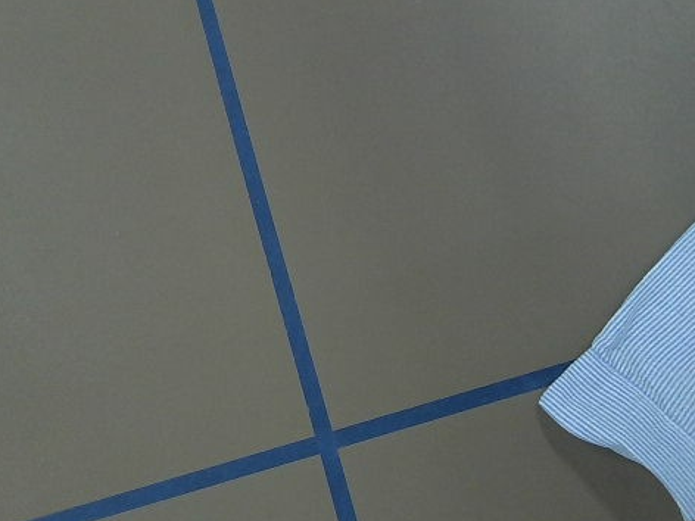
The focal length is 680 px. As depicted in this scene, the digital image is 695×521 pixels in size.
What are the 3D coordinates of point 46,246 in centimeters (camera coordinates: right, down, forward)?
(-17.8, -0.8, 40.5)

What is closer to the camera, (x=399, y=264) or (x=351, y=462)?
(x=351, y=462)

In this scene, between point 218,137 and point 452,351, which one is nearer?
point 452,351

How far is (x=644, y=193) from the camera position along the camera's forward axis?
1.330ft

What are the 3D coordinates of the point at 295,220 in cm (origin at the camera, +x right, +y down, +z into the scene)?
(-3.1, -2.4, 40.6)

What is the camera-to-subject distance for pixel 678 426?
361 millimetres

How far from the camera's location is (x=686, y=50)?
0.427m

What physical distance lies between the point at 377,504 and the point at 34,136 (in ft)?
0.983

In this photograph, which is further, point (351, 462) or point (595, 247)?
point (595, 247)

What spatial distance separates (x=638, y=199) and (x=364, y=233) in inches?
6.39

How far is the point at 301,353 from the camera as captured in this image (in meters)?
0.387

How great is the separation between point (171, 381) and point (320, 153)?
0.524ft

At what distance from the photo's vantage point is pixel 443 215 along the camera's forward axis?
1.328ft

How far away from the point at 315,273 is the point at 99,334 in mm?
129

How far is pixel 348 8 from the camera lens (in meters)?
0.439

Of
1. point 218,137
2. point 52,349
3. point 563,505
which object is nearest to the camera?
point 563,505

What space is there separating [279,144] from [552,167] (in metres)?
0.165

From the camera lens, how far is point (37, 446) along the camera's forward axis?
377 millimetres

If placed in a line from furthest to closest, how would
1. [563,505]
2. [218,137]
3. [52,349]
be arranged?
[218,137]
[52,349]
[563,505]

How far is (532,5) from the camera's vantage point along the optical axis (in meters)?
0.436

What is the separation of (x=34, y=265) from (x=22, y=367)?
0.195 ft

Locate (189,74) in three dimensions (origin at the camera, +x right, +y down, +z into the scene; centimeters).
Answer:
(-9.8, -11.6, 43.0)

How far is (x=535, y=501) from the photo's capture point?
0.365m
